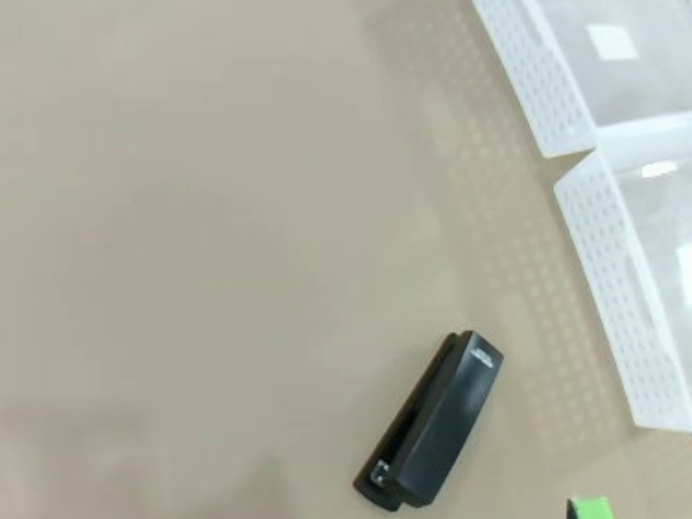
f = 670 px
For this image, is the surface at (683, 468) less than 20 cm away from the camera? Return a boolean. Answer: false
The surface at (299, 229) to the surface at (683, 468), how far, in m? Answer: about 0.353 m
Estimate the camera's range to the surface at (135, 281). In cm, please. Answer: about 38.8 cm
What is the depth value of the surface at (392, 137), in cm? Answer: about 46.4 cm
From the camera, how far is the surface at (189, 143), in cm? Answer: about 42.0 cm
